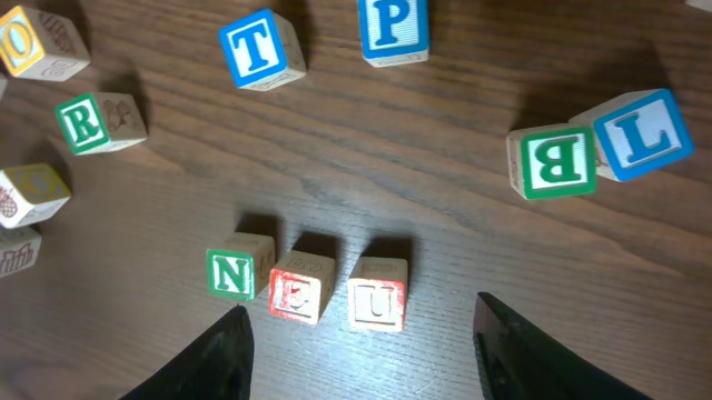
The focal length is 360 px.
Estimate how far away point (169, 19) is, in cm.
21.4
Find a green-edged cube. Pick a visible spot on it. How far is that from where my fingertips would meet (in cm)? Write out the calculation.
Where the fingertips would meet: pixel (351, 330), depth: about 9.5 cm
Green-edged cube: pixel (550, 150), depth: about 15.8 cm
Forward = object depth - fingertip depth = 15.8 - 9.5 = 6.3 cm
Right of the fingertips: about 8.7 cm
Down from the fingertips: about -5.6 cm
Total distance = sqrt(forward^2 + right^2 + down^2) = sqrt(6.3^2 + 8.7^2 + (-5.6)^2) = 12.1 cm
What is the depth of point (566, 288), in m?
0.20
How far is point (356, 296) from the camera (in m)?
0.19
